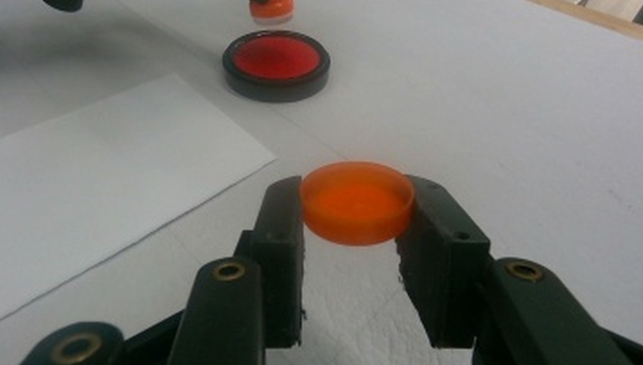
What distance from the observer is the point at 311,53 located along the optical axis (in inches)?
10.09

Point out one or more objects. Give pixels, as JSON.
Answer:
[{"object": "orange cap", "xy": [356, 202]}]

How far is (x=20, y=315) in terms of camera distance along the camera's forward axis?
0.457 ft

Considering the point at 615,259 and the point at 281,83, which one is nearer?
the point at 615,259

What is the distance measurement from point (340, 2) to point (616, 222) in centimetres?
26.6

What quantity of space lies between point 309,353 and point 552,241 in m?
0.12

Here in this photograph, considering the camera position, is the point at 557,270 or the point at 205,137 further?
the point at 205,137

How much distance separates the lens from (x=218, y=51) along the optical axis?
275 millimetres

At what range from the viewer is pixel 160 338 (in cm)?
6.4

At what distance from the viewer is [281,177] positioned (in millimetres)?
195

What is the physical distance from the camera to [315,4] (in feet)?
1.11

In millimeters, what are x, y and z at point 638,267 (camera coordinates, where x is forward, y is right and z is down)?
(172, 140, 37)

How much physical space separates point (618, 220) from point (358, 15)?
0.786ft

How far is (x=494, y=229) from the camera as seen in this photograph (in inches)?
7.14

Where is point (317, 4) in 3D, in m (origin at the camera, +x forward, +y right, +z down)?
(0.338, -0.004, -0.154)

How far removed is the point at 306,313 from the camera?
147 millimetres

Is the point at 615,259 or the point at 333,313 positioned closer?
the point at 333,313

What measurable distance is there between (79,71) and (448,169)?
0.23 m
